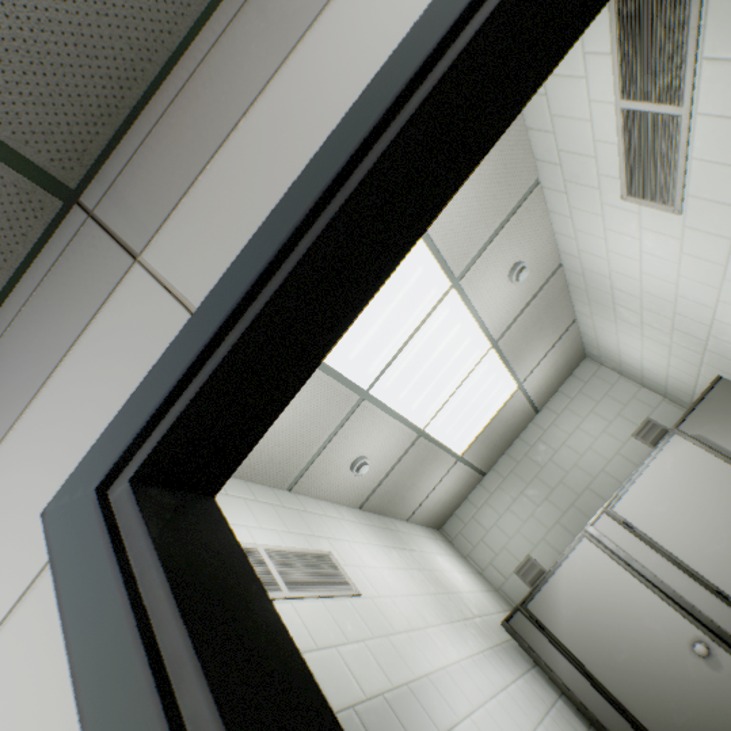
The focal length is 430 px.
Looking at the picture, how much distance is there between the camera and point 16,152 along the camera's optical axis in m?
1.40

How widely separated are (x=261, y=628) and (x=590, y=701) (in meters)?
3.73

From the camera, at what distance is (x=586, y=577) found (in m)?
3.40

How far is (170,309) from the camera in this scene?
0.92 metres

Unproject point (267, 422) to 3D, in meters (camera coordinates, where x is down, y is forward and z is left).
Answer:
(0.12, 0.90, 0.21)

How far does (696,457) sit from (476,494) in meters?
2.49

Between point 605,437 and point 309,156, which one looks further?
point 605,437

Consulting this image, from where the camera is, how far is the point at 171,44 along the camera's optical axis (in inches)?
59.0

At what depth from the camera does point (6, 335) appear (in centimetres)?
141

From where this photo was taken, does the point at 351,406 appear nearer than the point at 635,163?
No

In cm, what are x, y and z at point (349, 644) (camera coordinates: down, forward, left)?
(133, 199, 8)

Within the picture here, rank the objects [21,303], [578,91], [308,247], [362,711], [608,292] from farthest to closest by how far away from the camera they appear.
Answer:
[608,292], [578,91], [362,711], [21,303], [308,247]

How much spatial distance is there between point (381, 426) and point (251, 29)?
261 cm

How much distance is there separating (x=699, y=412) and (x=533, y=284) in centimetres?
169

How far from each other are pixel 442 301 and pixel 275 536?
1894mm

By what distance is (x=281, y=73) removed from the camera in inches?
42.6

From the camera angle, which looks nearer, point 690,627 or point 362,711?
point 362,711

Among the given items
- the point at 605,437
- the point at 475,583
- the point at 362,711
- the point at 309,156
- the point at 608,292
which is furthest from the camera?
the point at 605,437

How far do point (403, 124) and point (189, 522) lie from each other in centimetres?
80

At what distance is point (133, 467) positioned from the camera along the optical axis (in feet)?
2.53

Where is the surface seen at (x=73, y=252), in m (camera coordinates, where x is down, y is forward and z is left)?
(-0.35, 1.37, 0.92)

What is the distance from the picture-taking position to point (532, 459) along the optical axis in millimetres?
5202

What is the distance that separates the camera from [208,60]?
1.39 metres
